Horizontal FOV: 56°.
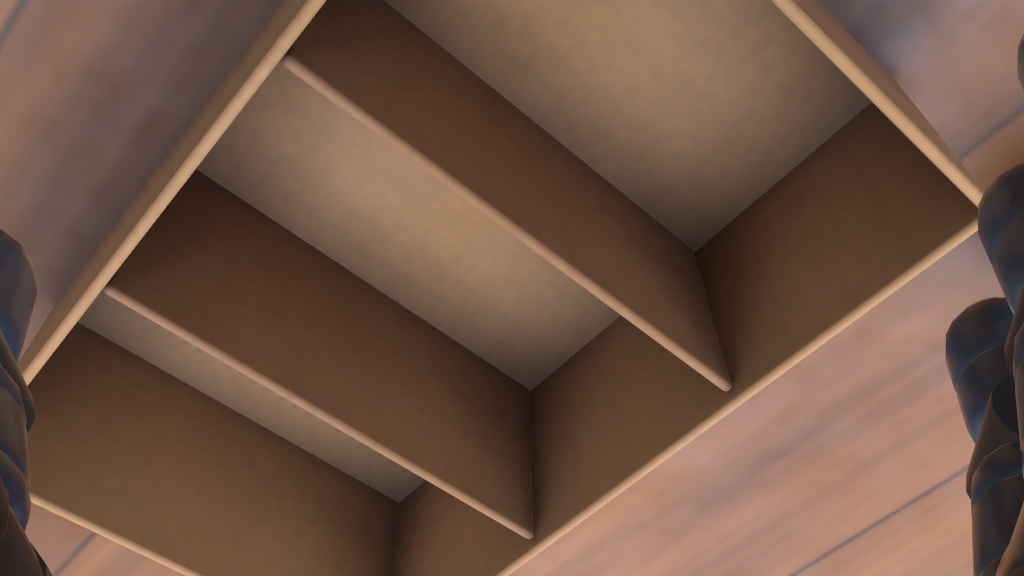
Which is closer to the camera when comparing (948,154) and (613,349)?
(948,154)

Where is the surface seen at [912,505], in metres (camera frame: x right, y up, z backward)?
(0.162, -0.088, -0.392)

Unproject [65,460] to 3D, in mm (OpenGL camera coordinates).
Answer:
(-135, -52, -293)

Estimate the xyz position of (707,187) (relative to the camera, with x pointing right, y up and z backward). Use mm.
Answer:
(61, 31, -301)

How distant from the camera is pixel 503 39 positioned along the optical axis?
0.894ft

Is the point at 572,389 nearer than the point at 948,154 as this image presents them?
No

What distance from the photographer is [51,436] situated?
29.5 centimetres

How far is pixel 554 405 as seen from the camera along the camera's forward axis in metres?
0.331

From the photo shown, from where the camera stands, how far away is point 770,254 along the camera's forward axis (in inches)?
11.08

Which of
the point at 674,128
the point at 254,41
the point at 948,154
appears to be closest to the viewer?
the point at 948,154

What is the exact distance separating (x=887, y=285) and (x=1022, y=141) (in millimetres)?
99

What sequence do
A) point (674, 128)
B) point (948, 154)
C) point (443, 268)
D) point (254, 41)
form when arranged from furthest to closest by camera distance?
point (443, 268)
point (674, 128)
point (254, 41)
point (948, 154)

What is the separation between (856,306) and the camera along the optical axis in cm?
24.1

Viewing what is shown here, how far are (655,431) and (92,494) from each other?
0.558ft

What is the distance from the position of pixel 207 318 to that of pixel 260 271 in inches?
1.26

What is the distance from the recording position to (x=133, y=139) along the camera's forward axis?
295 millimetres

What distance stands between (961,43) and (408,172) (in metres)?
0.166

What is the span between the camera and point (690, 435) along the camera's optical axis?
265 mm

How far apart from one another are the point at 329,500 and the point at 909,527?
237 millimetres

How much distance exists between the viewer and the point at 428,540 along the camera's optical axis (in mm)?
347

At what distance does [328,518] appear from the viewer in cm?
35.2

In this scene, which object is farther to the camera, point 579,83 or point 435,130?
point 579,83

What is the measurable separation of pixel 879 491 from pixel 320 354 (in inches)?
9.35
